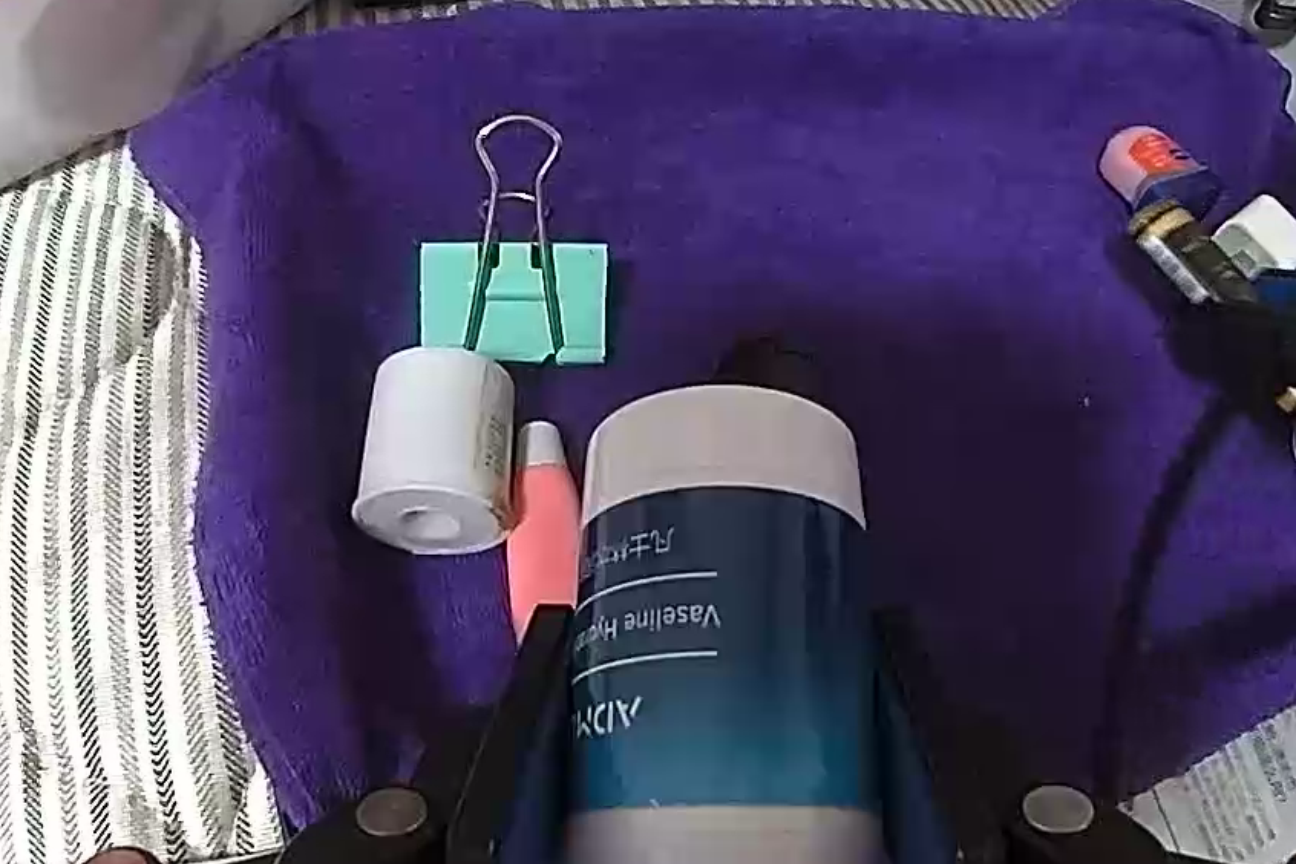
Along whichever side is longest, how long is the white roll at column 441, row 403? A rough figure will do. Spell it out. four centimetres
dist the blue-and-white Vaseline tube at column 722, row 812 to the purple towel at column 875, row 189? A rough figure will do. Spell it out. twenty centimetres
Do you know how wide the white roll at column 441, row 403 is? A rough figure will do. Spell it out. three centimetres
